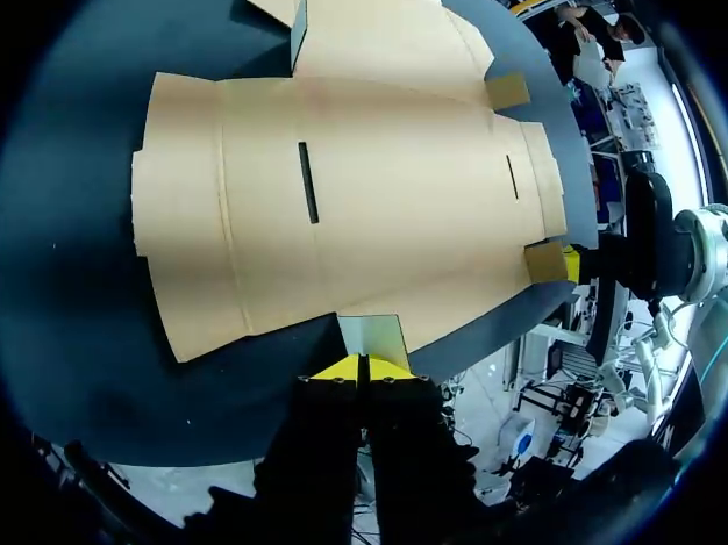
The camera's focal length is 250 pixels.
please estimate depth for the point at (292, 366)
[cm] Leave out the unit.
12.1
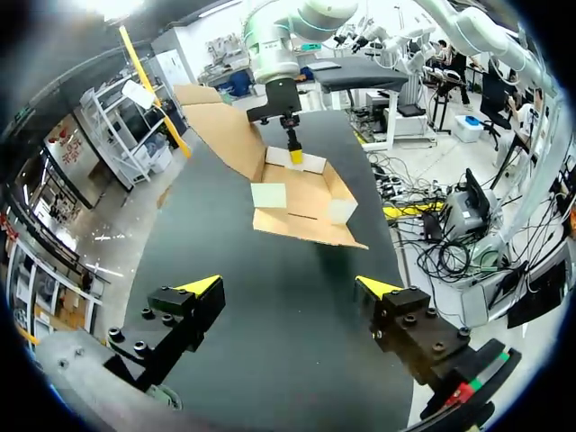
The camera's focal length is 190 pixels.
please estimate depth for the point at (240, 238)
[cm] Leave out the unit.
41.0
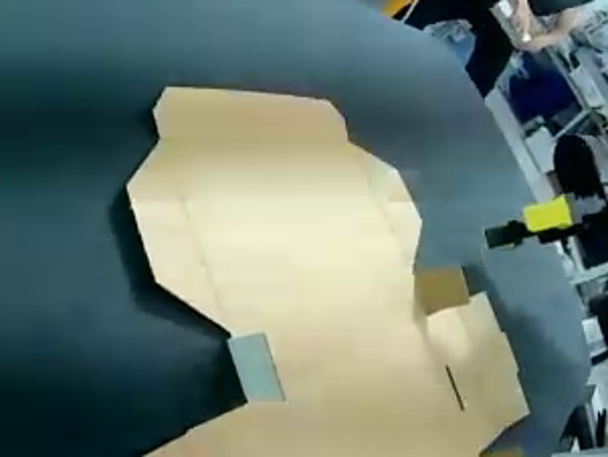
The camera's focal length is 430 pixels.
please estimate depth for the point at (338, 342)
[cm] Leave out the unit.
28.2
